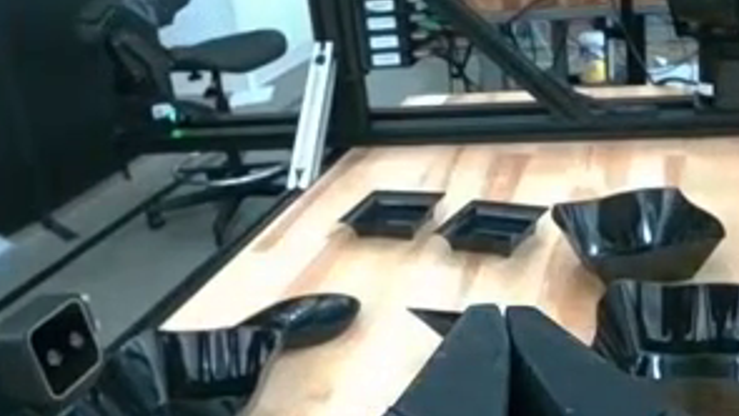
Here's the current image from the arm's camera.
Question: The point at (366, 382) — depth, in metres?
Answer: Approx. 0.429 m

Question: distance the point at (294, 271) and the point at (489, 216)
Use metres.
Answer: Approx. 0.144 m

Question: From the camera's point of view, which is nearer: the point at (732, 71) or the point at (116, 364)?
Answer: The point at (116, 364)

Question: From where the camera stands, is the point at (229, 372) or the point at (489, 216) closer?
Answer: The point at (229, 372)

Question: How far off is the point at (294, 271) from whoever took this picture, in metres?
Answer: Approx. 0.577 m

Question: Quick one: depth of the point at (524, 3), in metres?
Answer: Approx. 1.575 m

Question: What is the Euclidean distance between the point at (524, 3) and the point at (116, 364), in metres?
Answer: Approx. 1.303 m

